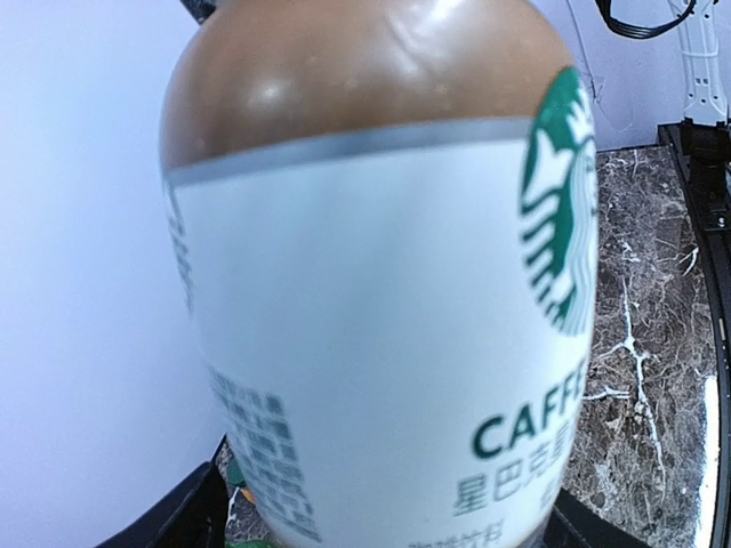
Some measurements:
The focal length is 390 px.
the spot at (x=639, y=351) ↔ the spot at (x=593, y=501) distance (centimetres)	18
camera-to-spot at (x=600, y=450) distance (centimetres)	33
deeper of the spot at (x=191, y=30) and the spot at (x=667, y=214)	spot at (x=191, y=30)
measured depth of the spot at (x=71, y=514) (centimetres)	41
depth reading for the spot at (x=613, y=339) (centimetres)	40
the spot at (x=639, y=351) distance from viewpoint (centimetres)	37
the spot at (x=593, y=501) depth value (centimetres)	30
